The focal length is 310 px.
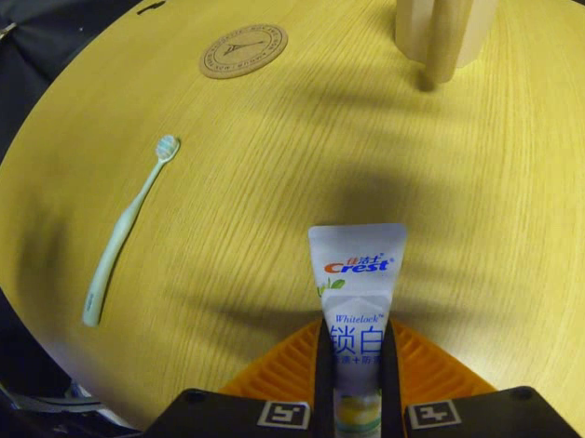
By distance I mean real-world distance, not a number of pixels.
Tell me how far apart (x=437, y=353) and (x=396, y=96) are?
192 millimetres

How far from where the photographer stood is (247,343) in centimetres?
16.7

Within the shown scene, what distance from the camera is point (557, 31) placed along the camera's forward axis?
6.70 inches

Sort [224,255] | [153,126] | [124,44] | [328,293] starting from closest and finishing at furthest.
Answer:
[328,293]
[224,255]
[153,126]
[124,44]

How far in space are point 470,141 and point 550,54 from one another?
0.179m

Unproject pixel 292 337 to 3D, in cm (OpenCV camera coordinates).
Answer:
(-0.2, 6.3, 13.0)

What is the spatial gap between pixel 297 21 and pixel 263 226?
9.90 inches

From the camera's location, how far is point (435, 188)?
164mm

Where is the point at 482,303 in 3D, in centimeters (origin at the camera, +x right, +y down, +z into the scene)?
(10.2, 5.7, 13.6)

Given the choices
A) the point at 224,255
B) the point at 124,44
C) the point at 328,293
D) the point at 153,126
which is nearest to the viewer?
the point at 328,293

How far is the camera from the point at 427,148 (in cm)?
17.3

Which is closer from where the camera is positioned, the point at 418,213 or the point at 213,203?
the point at 418,213

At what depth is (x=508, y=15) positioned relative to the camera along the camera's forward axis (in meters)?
0.194

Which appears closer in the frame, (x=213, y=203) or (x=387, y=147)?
(x=387, y=147)

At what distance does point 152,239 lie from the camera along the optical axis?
209mm

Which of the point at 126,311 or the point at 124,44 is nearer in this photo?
the point at 126,311

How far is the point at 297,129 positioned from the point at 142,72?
25.3 cm

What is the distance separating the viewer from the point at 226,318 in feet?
0.575

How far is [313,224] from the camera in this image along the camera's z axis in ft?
0.586

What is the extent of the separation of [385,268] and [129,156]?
0.800ft

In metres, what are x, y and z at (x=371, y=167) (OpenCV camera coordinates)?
(0.049, -0.036, 0.180)

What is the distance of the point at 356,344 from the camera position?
12.2 centimetres

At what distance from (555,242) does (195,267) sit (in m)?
0.233
